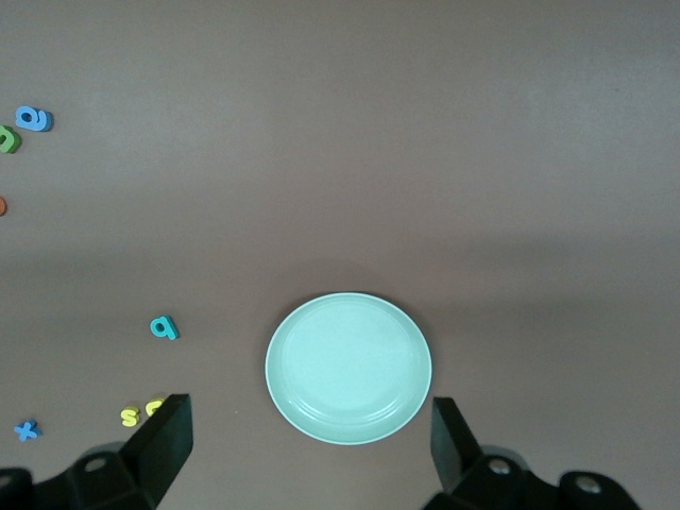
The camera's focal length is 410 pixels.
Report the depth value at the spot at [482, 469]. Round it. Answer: Relative to the camera, the spot at [482, 469] sits at a depth of 10 cm.
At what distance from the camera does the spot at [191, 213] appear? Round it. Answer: The estimated depth of the spot at [191, 213] from the camera is 47 cm.
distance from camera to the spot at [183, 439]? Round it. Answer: In camera coordinates, the spot at [183, 439] has a depth of 14 cm.
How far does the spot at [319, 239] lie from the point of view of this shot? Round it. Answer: The distance from the camera to the spot at [319, 239] is 48 cm.
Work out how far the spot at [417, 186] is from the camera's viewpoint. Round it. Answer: The spot at [417, 186] appears at a camera distance of 46 cm.
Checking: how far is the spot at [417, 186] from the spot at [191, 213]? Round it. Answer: The estimated distance from the spot at [191, 213] to the spot at [417, 186] is 26 cm.
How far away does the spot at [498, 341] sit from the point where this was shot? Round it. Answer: The estimated depth of the spot at [498, 341] from the camera is 50 cm.
